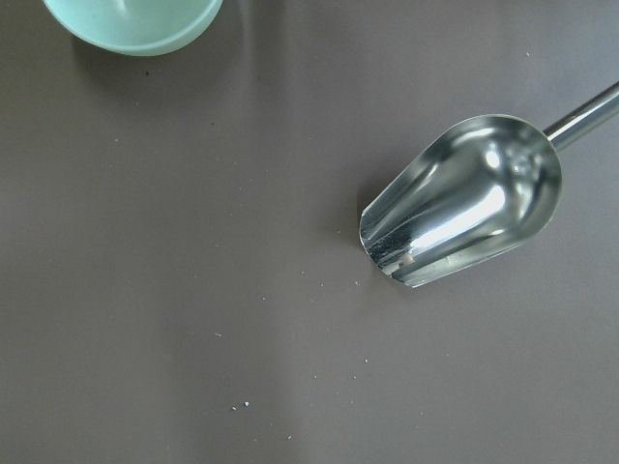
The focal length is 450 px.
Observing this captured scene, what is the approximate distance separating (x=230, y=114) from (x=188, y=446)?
270mm

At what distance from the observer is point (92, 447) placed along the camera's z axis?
363 mm

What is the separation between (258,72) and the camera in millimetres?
353

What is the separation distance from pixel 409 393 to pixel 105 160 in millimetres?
307

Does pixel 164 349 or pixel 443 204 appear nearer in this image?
pixel 443 204

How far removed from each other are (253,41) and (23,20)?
0.607 ft

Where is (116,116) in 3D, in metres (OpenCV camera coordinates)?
(-0.154, -0.091, 0.355)

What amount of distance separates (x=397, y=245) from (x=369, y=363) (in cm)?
9.9

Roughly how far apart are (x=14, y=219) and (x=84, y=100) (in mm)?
112

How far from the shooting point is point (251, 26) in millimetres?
352

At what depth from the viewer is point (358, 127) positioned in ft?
1.159

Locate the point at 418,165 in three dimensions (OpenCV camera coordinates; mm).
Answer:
(80, -48, 334)

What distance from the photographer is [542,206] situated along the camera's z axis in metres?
0.321

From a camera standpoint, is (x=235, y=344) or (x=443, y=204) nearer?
(x=443, y=204)

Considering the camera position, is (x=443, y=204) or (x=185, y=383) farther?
(x=185, y=383)

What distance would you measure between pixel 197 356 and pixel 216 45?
0.813 feet

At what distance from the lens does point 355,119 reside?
13.90 inches

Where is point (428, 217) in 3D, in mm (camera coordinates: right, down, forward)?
(90, -10, 339)

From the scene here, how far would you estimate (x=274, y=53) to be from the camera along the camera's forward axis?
0.352m

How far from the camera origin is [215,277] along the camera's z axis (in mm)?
359

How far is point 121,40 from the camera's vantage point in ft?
1.096
